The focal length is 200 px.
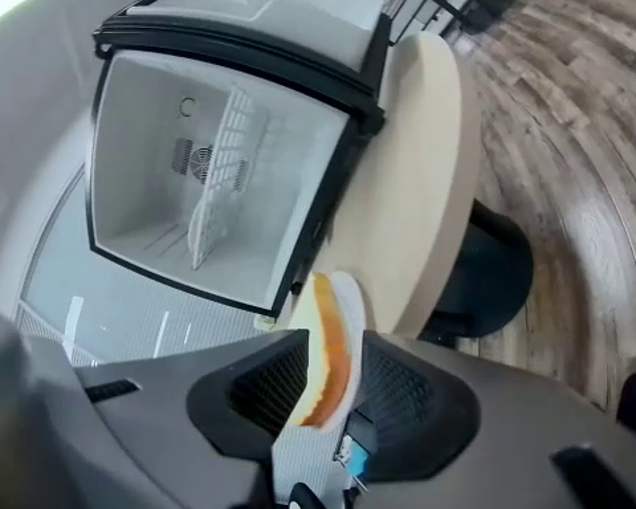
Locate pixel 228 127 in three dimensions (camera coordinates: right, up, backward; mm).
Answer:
(-155, 210, -288)

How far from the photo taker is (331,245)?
0.998 feet

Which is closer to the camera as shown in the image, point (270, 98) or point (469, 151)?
point (469, 151)

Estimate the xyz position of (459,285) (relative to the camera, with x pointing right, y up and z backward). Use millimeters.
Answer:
(613, -148, -758)

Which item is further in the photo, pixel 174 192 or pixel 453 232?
pixel 174 192

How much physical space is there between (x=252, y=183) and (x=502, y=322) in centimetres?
93.4

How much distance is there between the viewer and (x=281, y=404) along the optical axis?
9.2 centimetres

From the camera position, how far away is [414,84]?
7.01 inches

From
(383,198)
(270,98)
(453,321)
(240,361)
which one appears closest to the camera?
(240,361)

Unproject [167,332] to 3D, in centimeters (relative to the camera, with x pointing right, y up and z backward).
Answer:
(-80.4, -42.5, -92.6)

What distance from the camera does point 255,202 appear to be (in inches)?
19.89

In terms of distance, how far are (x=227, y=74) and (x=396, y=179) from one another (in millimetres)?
275

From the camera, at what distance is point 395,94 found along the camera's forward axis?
0.225 meters

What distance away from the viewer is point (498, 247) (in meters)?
0.613

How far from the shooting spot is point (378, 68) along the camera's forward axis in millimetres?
202

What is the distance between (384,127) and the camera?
0.232 meters

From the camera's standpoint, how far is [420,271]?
0.365 ft

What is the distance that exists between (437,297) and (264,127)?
0.487 meters

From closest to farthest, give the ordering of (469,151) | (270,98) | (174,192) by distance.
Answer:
(469,151)
(270,98)
(174,192)

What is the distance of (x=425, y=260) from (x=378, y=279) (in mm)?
51

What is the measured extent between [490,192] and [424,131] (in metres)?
0.900

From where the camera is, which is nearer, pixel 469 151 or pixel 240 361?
pixel 240 361

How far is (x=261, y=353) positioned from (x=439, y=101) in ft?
0.726
